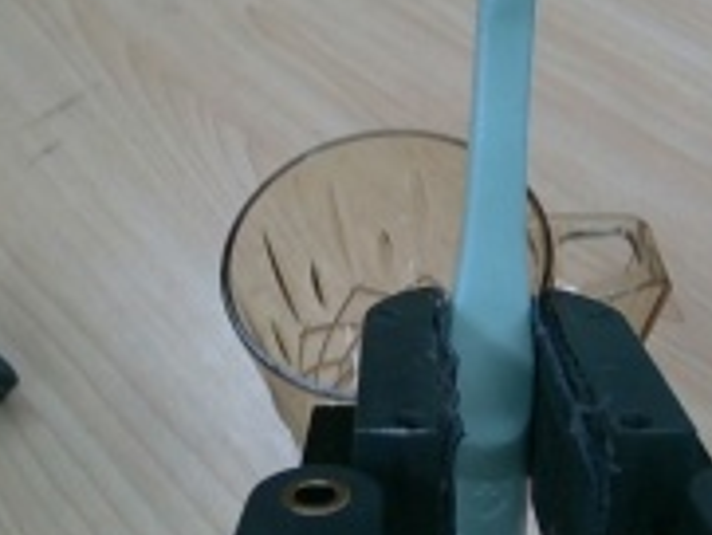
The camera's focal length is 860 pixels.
### Depth comparison between the pale mint-green plastic toothbrush at column 489, row 230 and pixel column 17, row 222: which is farther?
pixel column 17, row 222

### Given pixel column 639, row 407 and pixel column 411, row 226, return the one closer to the camera.
pixel column 639, row 407

### If I drew a straight line from the pale mint-green plastic toothbrush at column 489, row 230 to pixel column 639, row 407, how long would it be in cm?
~2.7 centimeters

### From where this photo was taken, how far away is pixel column 265, row 415 in cm?
~29.0 centimeters

### Identify whichever of pixel column 446, row 186 and pixel column 375, row 509 lies farther from the camera.
pixel column 446, row 186

### Measure the straight-line distance from pixel column 17, row 222 to pixel column 265, row 415. Measure in cm.
~14.4 centimeters

